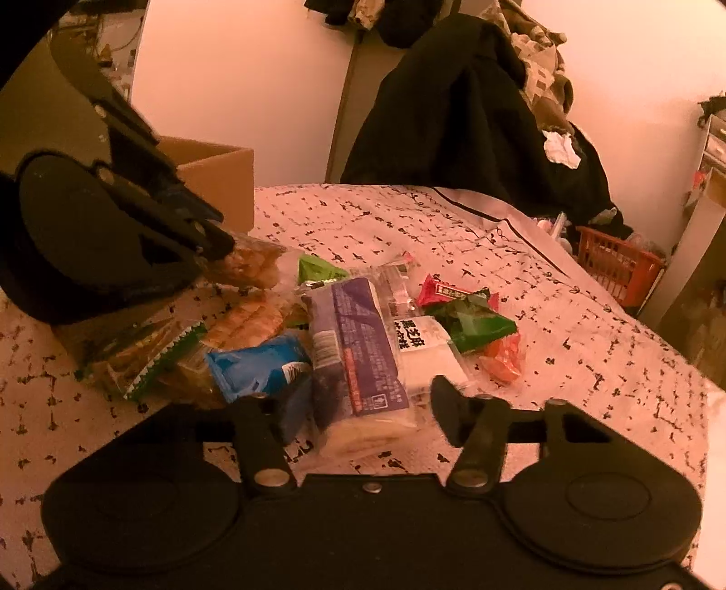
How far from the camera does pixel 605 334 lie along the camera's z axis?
0.971 ft

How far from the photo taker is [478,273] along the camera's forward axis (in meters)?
0.336

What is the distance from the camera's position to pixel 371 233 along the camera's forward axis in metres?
0.371

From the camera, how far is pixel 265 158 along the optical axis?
1.328 m

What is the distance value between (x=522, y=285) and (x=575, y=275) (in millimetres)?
145

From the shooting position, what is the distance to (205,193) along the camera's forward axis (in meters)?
0.219

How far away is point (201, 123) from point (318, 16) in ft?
2.220

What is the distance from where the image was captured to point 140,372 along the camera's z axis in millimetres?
127

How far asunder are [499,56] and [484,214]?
0.934 feet

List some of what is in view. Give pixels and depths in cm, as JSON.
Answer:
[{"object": "bed", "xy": [567, 326], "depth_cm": 28.7}]

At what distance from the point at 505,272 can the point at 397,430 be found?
0.917 ft

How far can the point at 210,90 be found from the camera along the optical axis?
1.004 meters

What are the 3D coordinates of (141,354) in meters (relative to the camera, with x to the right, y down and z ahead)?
(-0.114, 0.027, 0.138)

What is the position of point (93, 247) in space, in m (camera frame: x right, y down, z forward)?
(-0.067, -0.013, 0.060)

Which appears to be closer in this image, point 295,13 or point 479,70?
point 479,70

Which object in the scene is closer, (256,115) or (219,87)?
(219,87)

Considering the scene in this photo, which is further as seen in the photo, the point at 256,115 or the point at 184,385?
the point at 256,115

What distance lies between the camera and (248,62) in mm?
1026
